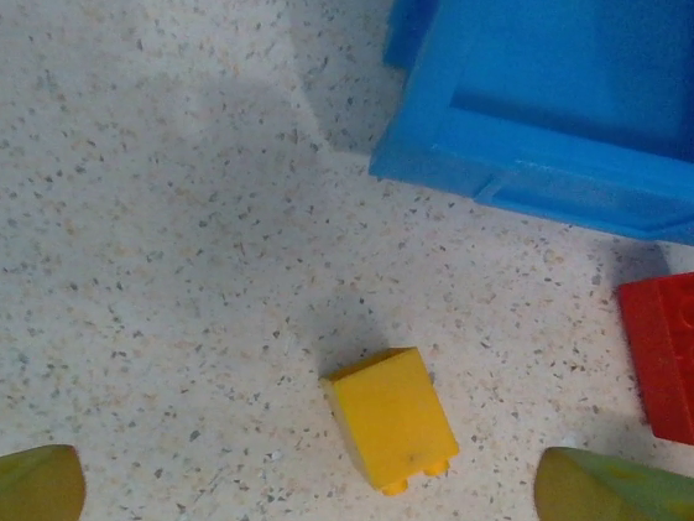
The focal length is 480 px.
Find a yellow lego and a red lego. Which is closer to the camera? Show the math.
Yellow lego: pixel (394, 418), depth ~ 16.0 cm
Red lego: pixel (661, 371), depth ~ 18.6 cm
Depths: 16.0 < 18.6
Answer: yellow lego
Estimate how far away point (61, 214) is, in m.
0.187
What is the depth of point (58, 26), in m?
0.195
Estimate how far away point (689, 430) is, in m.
0.178
